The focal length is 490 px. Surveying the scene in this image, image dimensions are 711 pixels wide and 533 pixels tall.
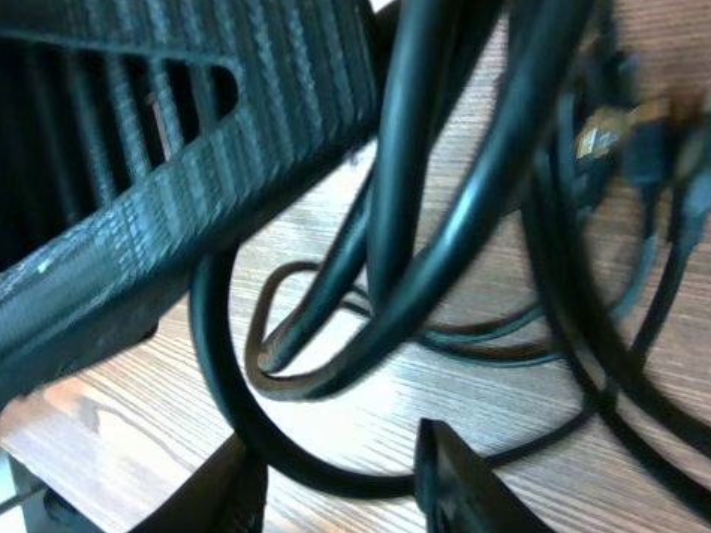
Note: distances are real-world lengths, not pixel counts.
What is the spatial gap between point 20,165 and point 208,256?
27mm

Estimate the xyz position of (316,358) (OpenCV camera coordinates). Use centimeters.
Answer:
(-2.3, 5.4, 28.7)

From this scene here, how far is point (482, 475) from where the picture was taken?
0.07 meters

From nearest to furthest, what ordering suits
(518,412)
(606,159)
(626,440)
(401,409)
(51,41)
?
1. (51,41)
2. (606,159)
3. (626,440)
4. (518,412)
5. (401,409)

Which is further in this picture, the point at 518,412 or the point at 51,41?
the point at 518,412

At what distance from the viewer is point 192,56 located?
5.1cm

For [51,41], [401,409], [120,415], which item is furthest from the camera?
[120,415]

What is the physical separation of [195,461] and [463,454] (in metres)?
0.38

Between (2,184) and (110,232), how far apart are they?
21 millimetres

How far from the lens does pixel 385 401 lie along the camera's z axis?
0.27 metres

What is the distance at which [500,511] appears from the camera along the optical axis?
0.06 m

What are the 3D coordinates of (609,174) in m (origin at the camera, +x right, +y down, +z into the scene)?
(0.094, -0.034, 0.179)

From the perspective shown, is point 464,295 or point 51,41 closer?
point 51,41

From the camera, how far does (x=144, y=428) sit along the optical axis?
0.43 m

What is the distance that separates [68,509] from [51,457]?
163.0cm

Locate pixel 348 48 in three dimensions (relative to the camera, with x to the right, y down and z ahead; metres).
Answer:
(-0.001, -0.023, 0.051)

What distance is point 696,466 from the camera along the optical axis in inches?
7.38

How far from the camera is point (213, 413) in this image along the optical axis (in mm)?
365

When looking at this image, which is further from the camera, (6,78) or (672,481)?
(672,481)

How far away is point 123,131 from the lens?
0.188 ft

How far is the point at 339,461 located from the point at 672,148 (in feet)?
0.79

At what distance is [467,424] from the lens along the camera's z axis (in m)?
0.24

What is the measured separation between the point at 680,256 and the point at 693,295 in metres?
0.01
